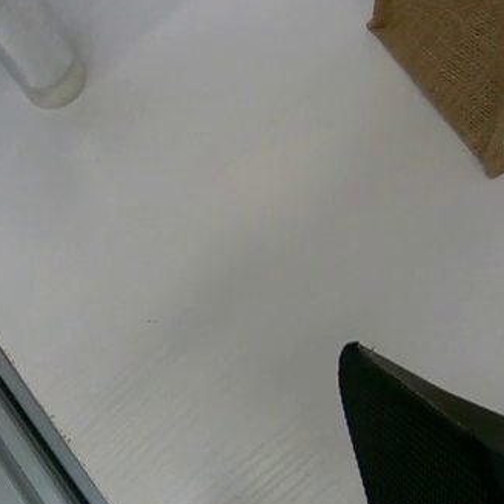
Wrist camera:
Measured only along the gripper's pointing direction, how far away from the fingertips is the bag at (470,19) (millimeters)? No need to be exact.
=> 231
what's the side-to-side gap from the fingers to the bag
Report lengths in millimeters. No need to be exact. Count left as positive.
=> -163
